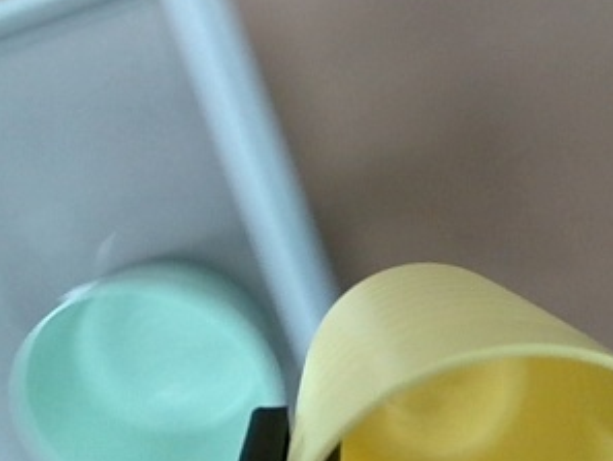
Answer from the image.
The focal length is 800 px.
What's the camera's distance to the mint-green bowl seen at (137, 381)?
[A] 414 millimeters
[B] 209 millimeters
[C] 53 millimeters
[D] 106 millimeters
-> A
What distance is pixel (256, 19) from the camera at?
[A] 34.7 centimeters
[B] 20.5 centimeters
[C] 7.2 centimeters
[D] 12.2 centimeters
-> A
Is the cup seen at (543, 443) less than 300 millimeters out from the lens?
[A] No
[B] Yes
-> B
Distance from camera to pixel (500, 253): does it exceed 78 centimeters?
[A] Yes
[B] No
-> B
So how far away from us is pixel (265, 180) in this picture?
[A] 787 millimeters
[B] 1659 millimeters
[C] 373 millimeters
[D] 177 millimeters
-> C
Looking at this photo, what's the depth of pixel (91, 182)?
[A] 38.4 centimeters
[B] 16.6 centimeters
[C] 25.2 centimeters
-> A
